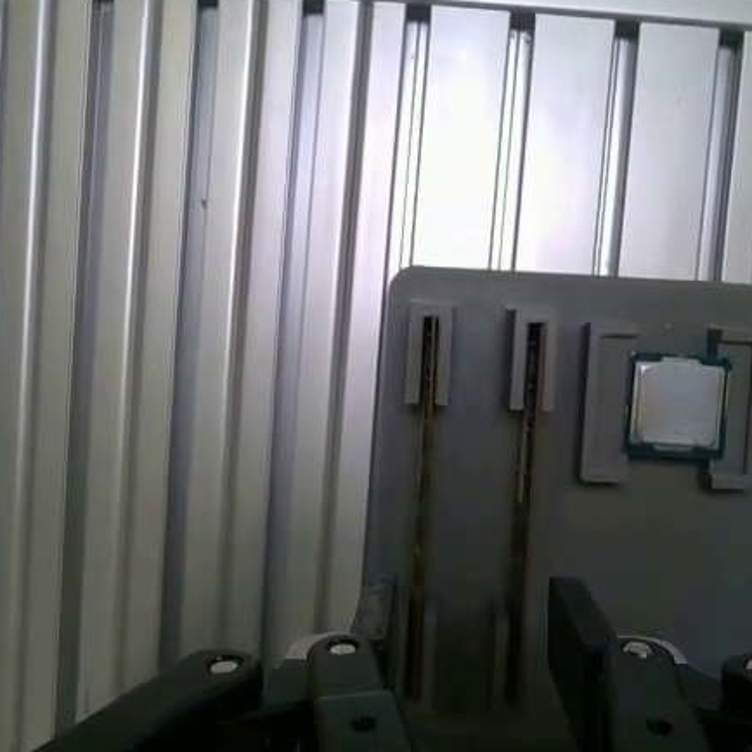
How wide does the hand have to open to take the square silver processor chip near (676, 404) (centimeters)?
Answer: 3.3
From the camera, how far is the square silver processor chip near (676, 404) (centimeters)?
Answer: 24.1
